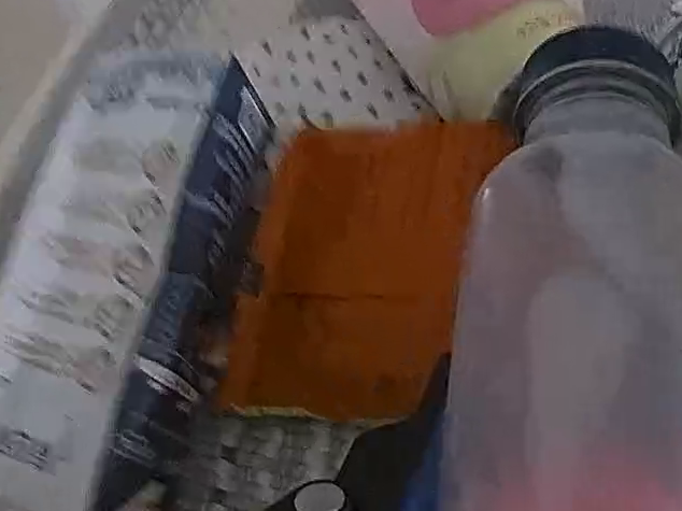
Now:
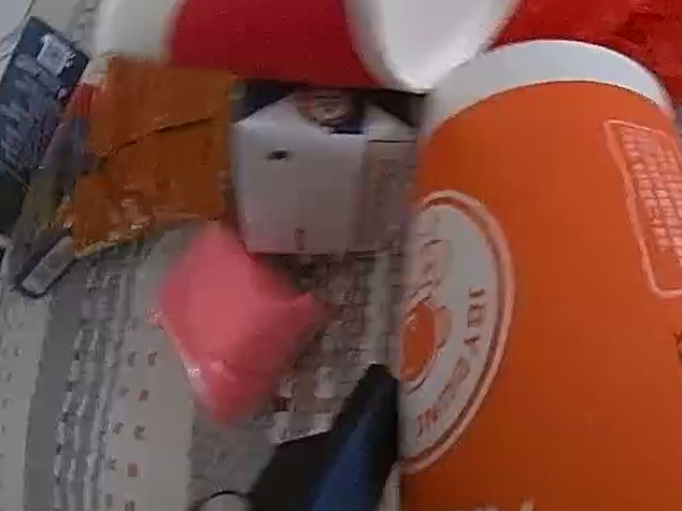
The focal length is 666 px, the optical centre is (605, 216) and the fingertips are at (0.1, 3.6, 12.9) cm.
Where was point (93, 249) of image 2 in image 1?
[258, 411]
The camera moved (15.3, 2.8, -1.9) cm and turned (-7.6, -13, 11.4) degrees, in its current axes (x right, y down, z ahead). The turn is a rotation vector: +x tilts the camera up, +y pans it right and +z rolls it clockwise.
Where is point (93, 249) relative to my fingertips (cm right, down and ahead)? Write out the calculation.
Same point in image 1: (258, 411)
Lens distortion: too large to triangulate
Depth ≈ 19.0 cm
Right of the camera ≈ -18.7 cm
Down from the camera ≈ 1.2 cm
Offset = (right, down, depth) - fingertips = (-18.7, 1.2, 19.0) - (0.1, 3.6, 12.9) = (-18.8, -2.4, 6.1) cm
Between the fingers? no
